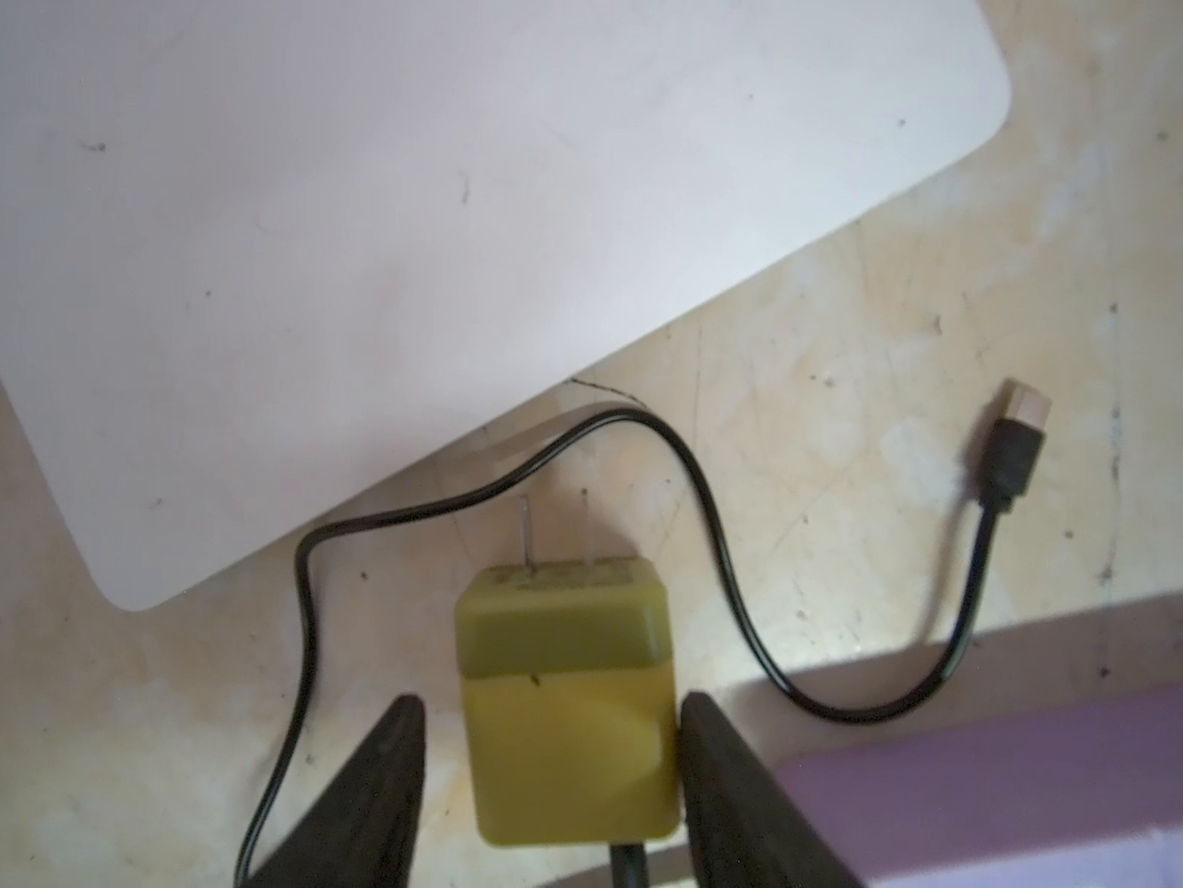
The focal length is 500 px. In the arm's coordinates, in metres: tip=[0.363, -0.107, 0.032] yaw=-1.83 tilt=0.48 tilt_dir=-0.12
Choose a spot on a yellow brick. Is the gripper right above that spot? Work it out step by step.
Yellow brick: at (567, 691)
Spot straight below the gripper: (545, 721)
Gap right in the picture ≈ 0.005 m
Gap up in the picture ≈ 0.010 m
Picture right, in the arm's axes = (cos(yaw), sin(yaw)) = (cos(-1.83), sin(-1.83)) = (-0.256, -0.967)
Picture up, in the arm's axes = (-sin(yaw), cos(yaw)) = (0.967, -0.256)
Move = gap right × picture right + gap up × picture up = 0.005 × (-0.256, -0.967) + 0.010 × (0.967, -0.256) = (0.008, -0.007) m
Target = tip + move = (0.363, -0.107) + (0.008, -0.007) = (0.371, -0.114) m
Length of the move = √(0.008² + (-0.007)²) = 0.011 m
Lined up (within 0.02 m)? 0.011 < 0.02, so yes
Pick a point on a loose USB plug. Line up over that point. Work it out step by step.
Loose USB plug: at (1016, 437)
Spot straight below the gripper: (545, 721)
Gap right in the picture ≈ 0.099 m
Gap up in the picture ≈ 0.051 m
Picture right, in the arm's axes = (cos(yaw), sin(yaw)) = (cos(-1.83), sin(-1.83)) = (-0.256, -0.967)
Picture up, in the arm's axes = (-sin(yaw), cos(yaw)) = (0.967, -0.256)
Move = gap right × picture right + gap up × picture up = 0.099 × (-0.256, -0.967) + 0.051 × (0.967, -0.256) = (0.024, -0.109) m
Target = tip + move = (0.363, -0.107) + (0.024, -0.109) = (0.387, -0.216) m
Length of the move = √(0.024² + (-0.109)²) = 0.112 m
Lined up before the move (within 0.02 m)? 0.112 ≥ 0.02, so no
